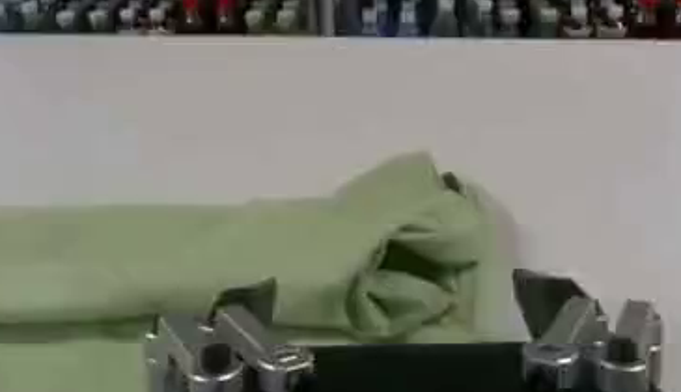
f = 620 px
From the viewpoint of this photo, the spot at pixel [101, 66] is 58 cm away.
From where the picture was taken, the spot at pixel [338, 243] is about 32 cm away.
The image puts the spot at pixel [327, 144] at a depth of 44 cm.
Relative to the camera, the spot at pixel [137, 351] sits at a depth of 29 cm.
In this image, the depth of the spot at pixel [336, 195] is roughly 38 cm.
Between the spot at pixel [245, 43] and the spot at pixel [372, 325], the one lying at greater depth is the spot at pixel [245, 43].
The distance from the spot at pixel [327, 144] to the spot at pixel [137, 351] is 20 cm.
